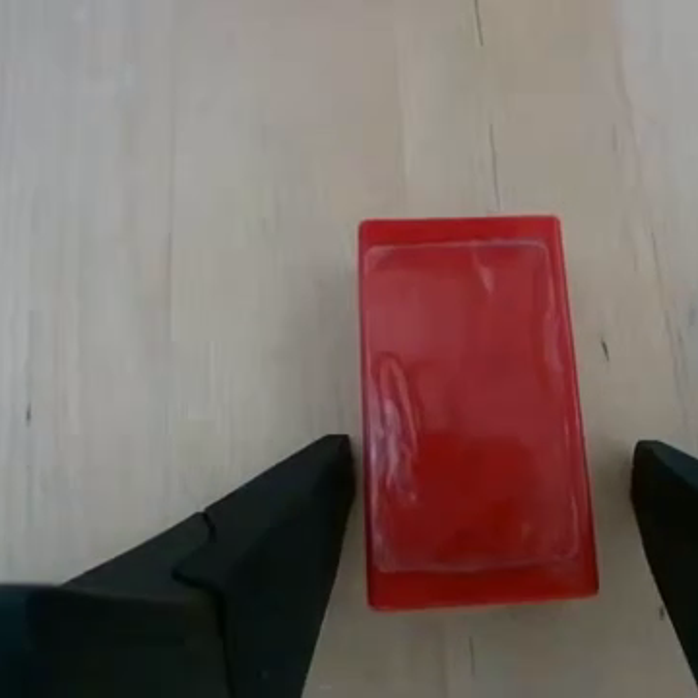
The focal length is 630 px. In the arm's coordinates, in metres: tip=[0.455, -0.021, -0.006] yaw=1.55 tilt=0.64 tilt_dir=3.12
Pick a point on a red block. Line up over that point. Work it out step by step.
Red block: at (477, 510)
Spot straight below the gripper: (488, 464)
Offset right in the picture ~ -0.004 m
Offset up in the picture ~ -0.008 m
Picture right, in the arm's axes = (cos(yaw), sin(yaw)) = (cos(1.55), sin(1.55)) = (0.021, 1.000)
Picture up, in the arm's axes = (-sin(yaw), cos(yaw)) = (-1.000, 0.021)
Move = offset right * picture right + offset up * picture up = -0.004 * (0.021, 1.000) + (-0.008) * (-1.000, 0.021) = (0.008, -0.004) m
Goal = tip + move = (0.455, -0.021) + (0.008, -0.004) = (0.463, -0.025) m
Distance to move = sqrt(0.008**2 + (-0.004)**2) = 0.009 m
Lined up already (within 0.02 m)? 0.009 < 0.02, so yes
